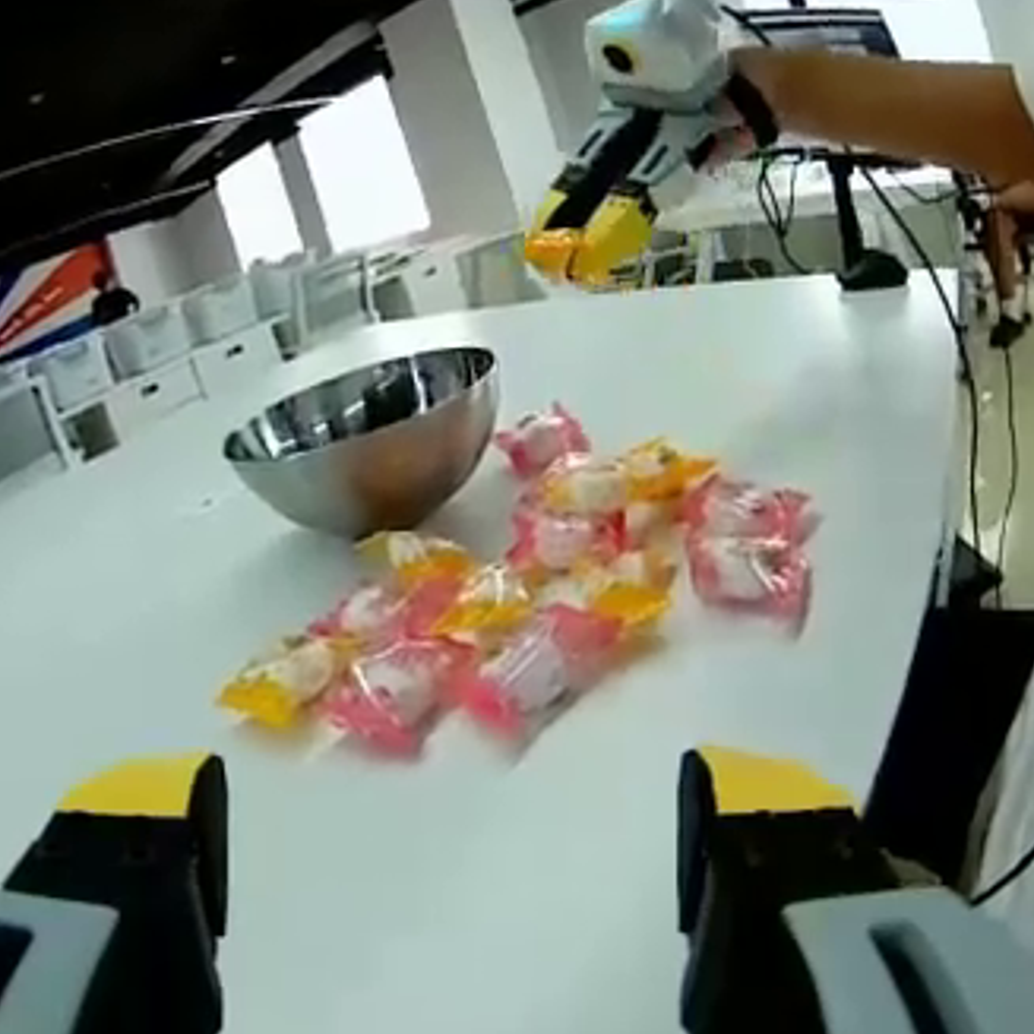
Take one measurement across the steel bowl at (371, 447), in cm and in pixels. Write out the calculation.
True size ≈ 15.6 cm
Edge pixels: (254, 491), (494, 411)
Apparent size = sqrt((494 - 254)^2 + (491 - 411)^2) = 253 px
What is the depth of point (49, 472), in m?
2.110
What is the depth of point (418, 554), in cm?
35.4
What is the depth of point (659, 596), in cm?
27.2
